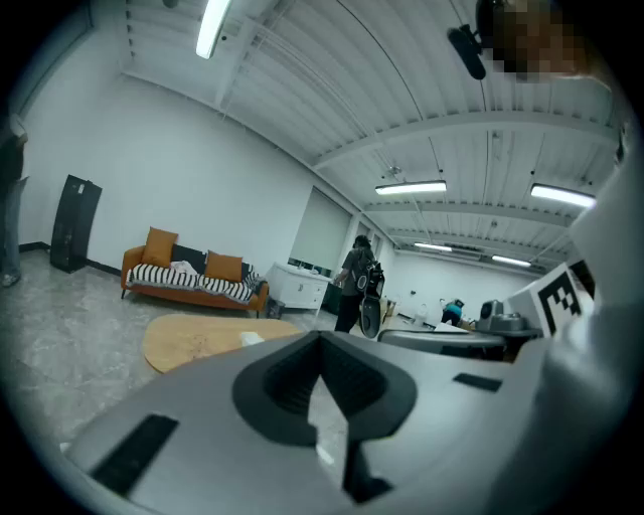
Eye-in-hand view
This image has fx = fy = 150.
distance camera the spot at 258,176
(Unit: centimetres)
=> 219.1
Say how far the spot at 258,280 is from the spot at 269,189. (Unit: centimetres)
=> 150.0
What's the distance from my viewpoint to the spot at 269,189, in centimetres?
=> 236.0
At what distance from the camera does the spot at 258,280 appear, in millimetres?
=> 2007
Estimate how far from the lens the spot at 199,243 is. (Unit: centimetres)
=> 183.4
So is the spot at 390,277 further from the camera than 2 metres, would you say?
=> yes
